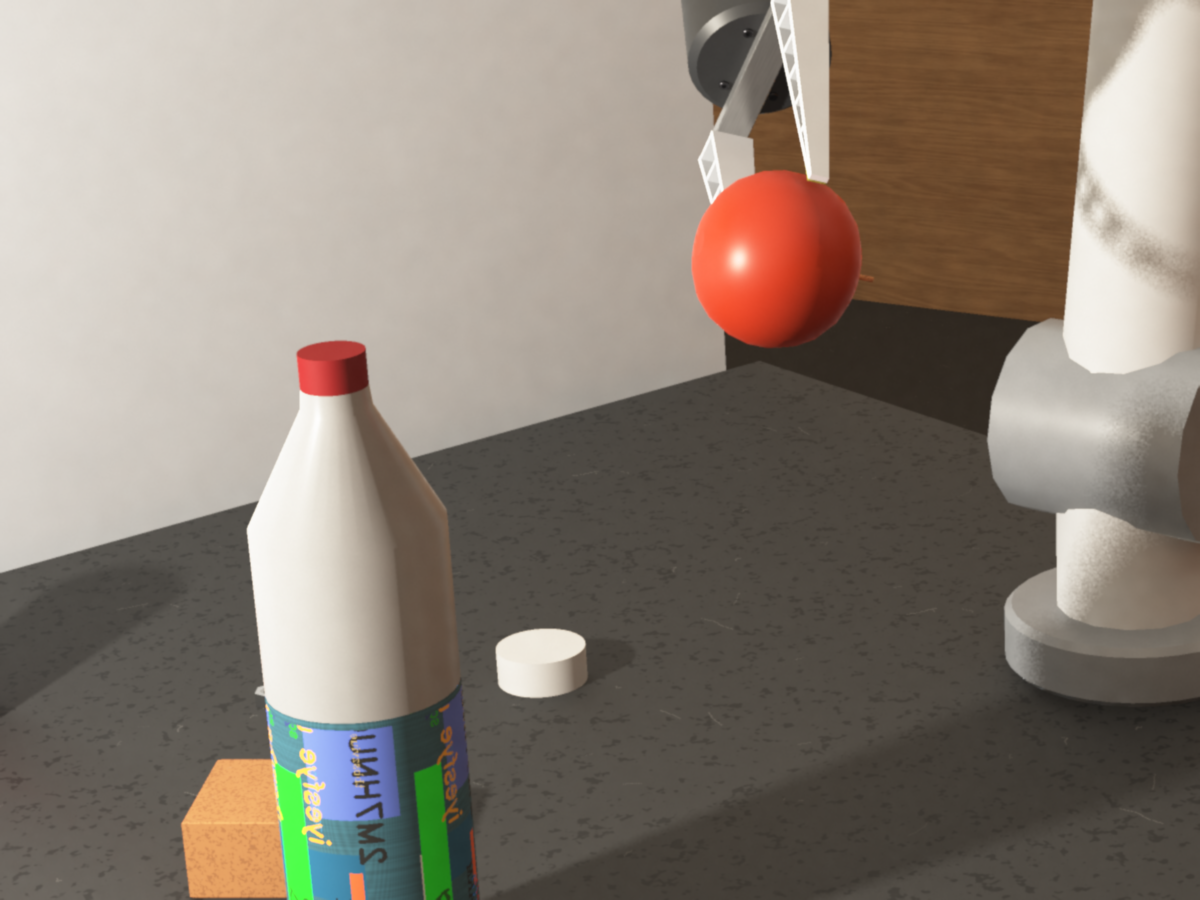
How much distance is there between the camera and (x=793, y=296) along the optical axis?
127.6 cm

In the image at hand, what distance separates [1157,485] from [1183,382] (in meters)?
0.057

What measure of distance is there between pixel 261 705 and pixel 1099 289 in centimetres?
53.1

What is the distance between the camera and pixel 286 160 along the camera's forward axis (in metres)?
2.016

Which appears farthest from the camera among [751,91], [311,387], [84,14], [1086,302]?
[84,14]

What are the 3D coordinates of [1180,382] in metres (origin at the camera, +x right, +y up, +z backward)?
(0.310, 0.036, -1.536)

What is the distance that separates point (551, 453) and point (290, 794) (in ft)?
2.624

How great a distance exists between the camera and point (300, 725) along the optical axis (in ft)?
4.121

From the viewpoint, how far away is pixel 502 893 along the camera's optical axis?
1421 mm

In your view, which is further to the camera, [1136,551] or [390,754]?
[1136,551]

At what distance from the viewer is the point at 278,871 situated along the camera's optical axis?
4.678 ft

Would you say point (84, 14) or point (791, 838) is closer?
point (791, 838)

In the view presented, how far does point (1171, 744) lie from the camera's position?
5.037ft

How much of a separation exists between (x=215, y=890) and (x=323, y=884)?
171 mm

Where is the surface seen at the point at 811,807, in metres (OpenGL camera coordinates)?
(0.110, -0.186, -1.491)

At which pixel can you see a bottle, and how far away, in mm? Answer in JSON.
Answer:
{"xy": [360, 653], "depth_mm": 1237}

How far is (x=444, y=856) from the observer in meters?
1.284

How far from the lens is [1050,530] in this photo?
1.848m
